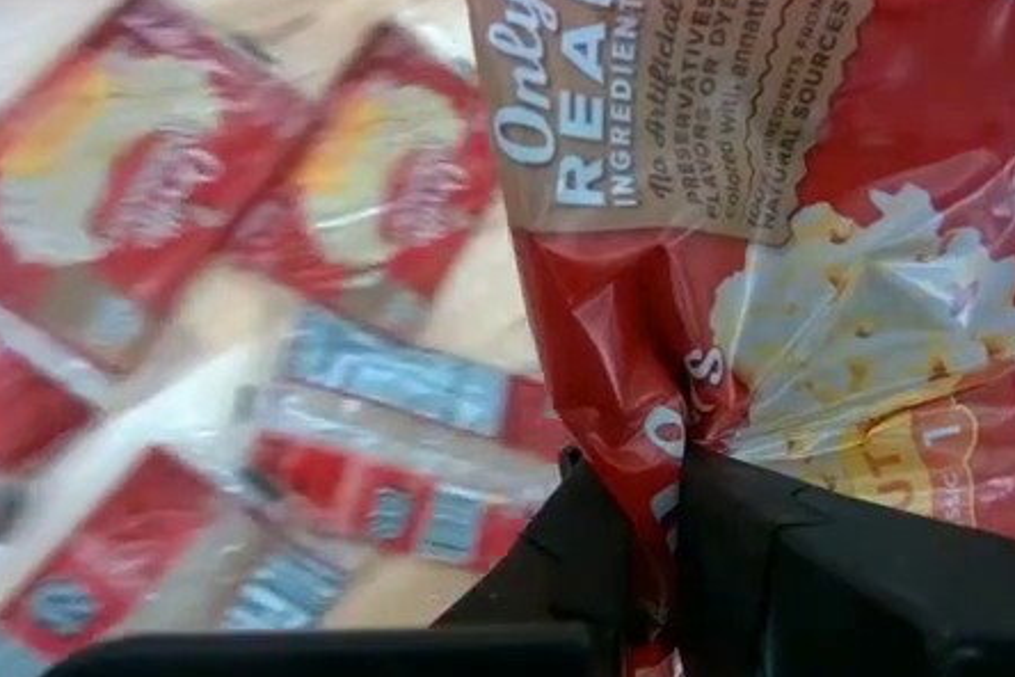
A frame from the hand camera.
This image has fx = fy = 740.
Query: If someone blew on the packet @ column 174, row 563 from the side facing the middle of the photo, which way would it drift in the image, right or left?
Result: left
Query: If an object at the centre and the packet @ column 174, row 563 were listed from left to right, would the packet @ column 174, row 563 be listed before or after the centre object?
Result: before
